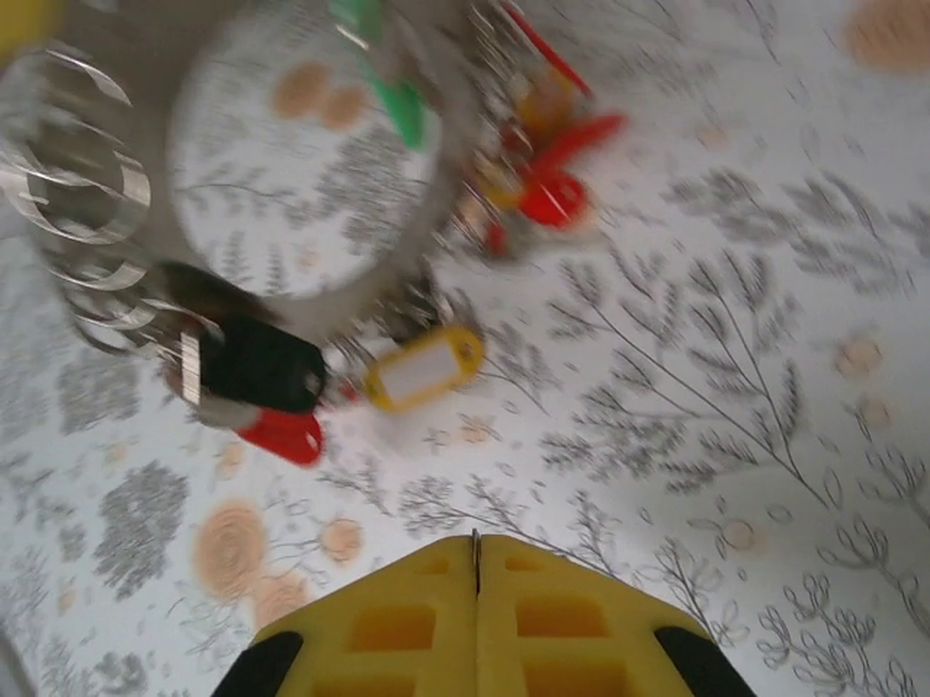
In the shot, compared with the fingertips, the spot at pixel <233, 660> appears lower.
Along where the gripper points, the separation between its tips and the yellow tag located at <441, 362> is 12 cm.
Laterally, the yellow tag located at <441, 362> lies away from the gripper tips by 1 cm to the left.
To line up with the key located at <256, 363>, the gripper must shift left.
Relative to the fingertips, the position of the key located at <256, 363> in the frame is higher.
